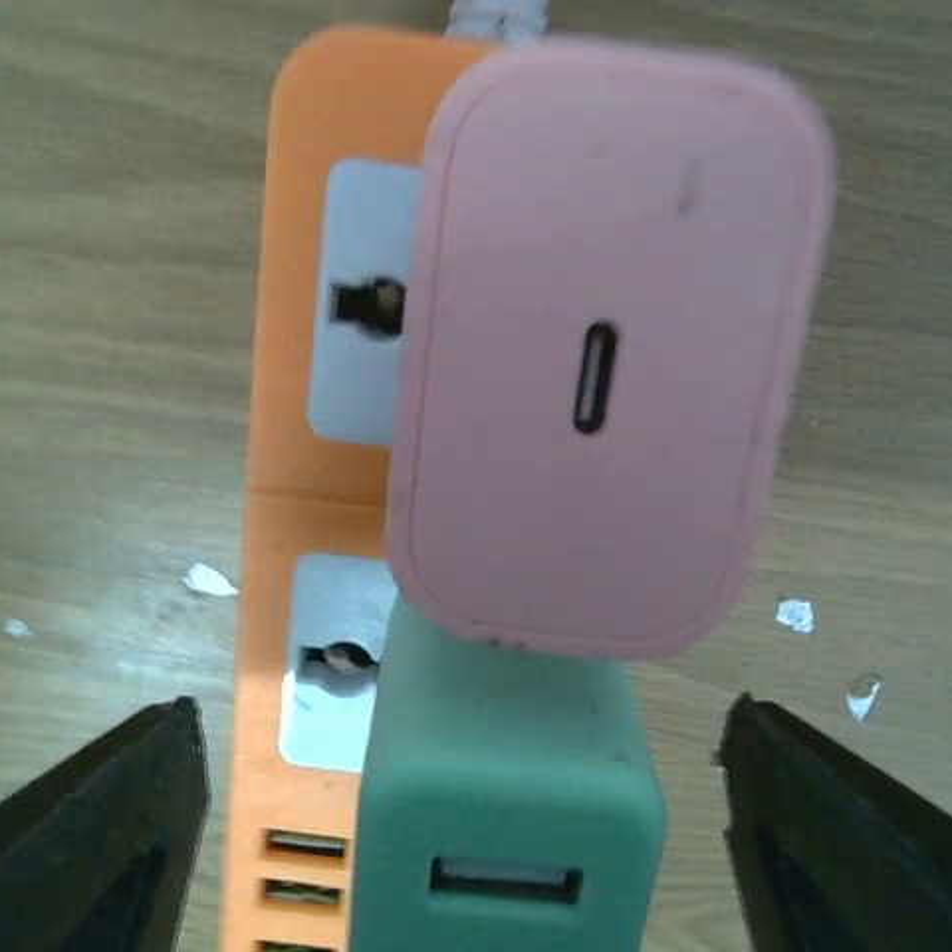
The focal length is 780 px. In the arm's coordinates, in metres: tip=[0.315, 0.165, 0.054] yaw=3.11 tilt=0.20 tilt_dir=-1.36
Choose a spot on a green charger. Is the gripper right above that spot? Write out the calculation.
Green charger: pixel (510, 833)
Where the gripper would land: (463, 745)
Gap right in the image ≈ 0.005 m
Gap up in the image ≈ 0.013 m (measured in the arm's xy plane; from this camera angle, the point appears below the landing spot)
Image right, in the arm's axes = (cos(yaw), sin(yaw)) = (cos(3.11), sin(3.11)) = (-1.000, 0.032)
Image up, in the arm's axes = (-sin(yaw), cos(yaw)) = (-0.032, -1.000)
Move = gap right × image right + gap up × image up = 0.005 × (-1.000, 0.032) + 0.013 × (-0.032, -1.000) = (-0.005, -0.013) m
Goal = tip + move = (0.315, 0.165) + (-0.005, -0.013) = (0.310, 0.152) m
Distance to move = √((-0.005)² + (-0.013)²) = 0.014 m
Lined up (within 0.02 m)? 0.014 < 0.02, so yes
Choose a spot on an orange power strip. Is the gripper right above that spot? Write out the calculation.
Orange power strip: pixel (361, 90)
Where the gripper would land: (463, 745)
Gap right in the image ≈ -0.011 m
Gap up in the image ≈ 0.077 m
Image right, in the arm's axes = (cos(yaw), sin(yaw)) = (cos(3.11), sin(3.11)) = (-1.000, 0.032)
Image up, in the arm's axes = (-sin(yaw), cos(yaw)) = (-0.032, -1.000)
Move = gap right × image right + gap up × image up = -0.011 × (-1.000, 0.032) + 0.077 × (-0.032, -1.000) = (0.009, -0.077) m
Goal = tip + move = (0.315, 0.165) + (0.009, -0.077) = (0.324, 0.088) m
Distance to move = √(0.009² + (-0.077)²) = 0.078 m
Lined up (within 0.02 m)? 0.078 ≥ 0.02, so no
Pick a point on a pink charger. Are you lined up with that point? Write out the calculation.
Pink charger: pixel (625, 213)
Where the gripper would land: (463, 745)
Gap right in the image ≈ 0.012 m
Gap up in the image ≈ 0.060 m
Image right, in the arm's axes = (cos(yaw), sin(yaw)) = (cos(3.11), sin(3.11)) = (-1.000, 0.032)
Image up, in the arm's axes = (-sin(yaw), cos(yaw)) = (-0.032, -1.000)
Move = gap right × image right + gap up × image up = 0.012 × (-1.000, 0.032) + 0.060 × (-0.032, -1.000) = (-0.014, -0.060) m
Goal = tip + move = (0.315, 0.165) + (-0.014, -0.060) = (0.301, 0.105) m
Distance to move = √((-0.014)² + (-0.060)²) = 0.062 m
Lined up (within 0.02 m)? 0.062 ≥ 0.02, so no
